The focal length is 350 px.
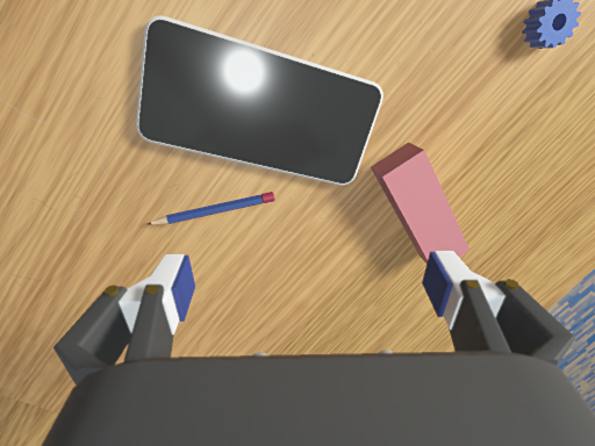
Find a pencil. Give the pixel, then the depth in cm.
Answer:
(215,209), 25.3 cm

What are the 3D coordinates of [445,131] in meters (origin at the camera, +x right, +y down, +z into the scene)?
(0.113, -0.069, 0.263)

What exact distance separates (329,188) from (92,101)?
17.0cm

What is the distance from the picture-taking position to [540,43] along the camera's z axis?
0.236 m

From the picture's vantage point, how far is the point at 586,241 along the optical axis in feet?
1.093

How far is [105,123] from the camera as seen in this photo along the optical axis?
22.4 centimetres

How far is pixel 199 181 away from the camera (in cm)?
25.0

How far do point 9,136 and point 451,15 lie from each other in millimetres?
296

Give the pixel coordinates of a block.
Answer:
(420, 201)

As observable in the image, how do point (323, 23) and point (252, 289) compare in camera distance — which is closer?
point (323, 23)

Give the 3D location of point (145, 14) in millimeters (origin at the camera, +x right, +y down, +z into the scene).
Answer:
(-89, -123, 203)

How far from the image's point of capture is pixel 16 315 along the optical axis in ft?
0.895

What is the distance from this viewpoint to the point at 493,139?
0.273 metres

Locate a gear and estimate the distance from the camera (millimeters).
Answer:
(543, 27), 227 millimeters

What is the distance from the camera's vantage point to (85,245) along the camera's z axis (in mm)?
257

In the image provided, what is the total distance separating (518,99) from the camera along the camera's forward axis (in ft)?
0.856

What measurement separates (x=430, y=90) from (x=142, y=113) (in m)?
0.197

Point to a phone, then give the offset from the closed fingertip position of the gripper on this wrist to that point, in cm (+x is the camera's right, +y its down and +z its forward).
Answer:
(252, 103), offset (-3.5, -9.9, 6.8)

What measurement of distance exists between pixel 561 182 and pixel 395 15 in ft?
0.683

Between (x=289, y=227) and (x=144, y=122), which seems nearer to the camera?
(x=144, y=122)

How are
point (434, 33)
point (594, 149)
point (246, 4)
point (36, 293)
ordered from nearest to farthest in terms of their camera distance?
point (246, 4), point (434, 33), point (36, 293), point (594, 149)
